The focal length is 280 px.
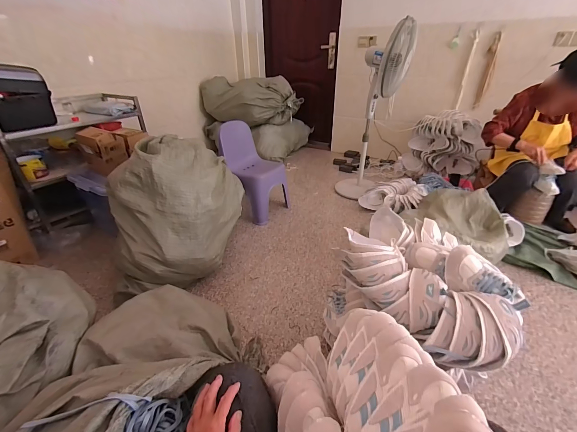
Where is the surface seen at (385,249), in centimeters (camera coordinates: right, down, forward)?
(25.7, 8.9, 72.9)

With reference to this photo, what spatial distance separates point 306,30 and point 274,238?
2.001 meters

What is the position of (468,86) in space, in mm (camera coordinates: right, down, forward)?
(1370, -983, 2095)

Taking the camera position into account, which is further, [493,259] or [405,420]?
[493,259]

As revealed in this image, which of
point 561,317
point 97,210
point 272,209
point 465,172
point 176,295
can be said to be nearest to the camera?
point 176,295

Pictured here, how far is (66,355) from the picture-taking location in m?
0.697

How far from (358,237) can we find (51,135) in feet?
5.141

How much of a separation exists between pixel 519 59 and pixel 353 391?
2.482 meters

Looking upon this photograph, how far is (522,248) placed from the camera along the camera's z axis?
1.467 metres

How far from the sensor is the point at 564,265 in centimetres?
132.2

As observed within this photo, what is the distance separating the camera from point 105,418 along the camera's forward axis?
0.447 m

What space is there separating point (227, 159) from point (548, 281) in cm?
172.2

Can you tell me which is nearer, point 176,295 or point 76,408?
point 76,408

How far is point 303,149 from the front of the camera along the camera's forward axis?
8.966ft

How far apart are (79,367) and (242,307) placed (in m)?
0.580

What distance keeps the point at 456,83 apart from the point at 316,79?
3.855ft

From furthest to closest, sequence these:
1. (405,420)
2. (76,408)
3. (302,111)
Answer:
(302,111)
(76,408)
(405,420)

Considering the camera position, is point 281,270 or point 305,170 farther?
point 305,170

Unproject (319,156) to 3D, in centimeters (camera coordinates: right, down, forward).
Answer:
(29.1, -56.7, 261.4)

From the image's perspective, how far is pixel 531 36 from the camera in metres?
1.846

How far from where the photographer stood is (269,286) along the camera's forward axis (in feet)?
4.166

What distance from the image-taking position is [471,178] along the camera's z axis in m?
1.998

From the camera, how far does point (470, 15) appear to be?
6.675 feet
